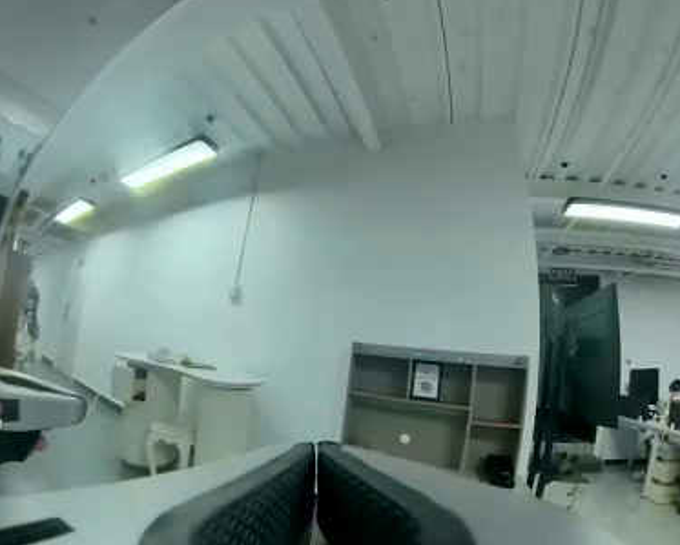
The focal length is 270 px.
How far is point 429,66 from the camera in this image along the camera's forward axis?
1.47 m

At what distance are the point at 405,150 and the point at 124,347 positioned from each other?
3.16 m

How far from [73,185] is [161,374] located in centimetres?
311.7

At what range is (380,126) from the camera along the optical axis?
1.98 metres

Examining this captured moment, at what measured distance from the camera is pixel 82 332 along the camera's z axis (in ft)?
9.00

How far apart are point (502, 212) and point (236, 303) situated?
1.88m

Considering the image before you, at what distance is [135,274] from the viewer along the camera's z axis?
2571 millimetres

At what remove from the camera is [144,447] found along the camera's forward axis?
129.7cm

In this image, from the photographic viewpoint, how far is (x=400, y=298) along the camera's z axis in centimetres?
155.7

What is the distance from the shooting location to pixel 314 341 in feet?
5.41

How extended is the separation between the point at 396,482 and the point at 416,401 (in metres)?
1.38

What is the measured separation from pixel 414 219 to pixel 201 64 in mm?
1706

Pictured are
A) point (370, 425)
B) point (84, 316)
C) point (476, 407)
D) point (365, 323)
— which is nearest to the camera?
point (476, 407)

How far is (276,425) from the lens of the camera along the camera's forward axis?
1.55m

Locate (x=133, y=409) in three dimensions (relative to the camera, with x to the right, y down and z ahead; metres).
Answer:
(-1.323, 0.854, 1.346)

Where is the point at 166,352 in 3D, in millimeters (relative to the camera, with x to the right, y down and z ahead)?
(-1099, 492, 1492)

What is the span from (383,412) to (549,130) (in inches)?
91.04

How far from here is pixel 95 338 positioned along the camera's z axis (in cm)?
257.4

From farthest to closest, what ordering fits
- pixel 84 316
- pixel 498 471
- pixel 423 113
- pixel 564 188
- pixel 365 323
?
pixel 84 316
pixel 564 188
pixel 423 113
pixel 365 323
pixel 498 471

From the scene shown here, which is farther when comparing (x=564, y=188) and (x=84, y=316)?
(x=84, y=316)

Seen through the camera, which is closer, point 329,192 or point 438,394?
point 438,394

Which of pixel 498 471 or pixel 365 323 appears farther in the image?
pixel 365 323

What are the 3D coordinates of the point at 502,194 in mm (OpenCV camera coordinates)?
(979, -488, 1539)
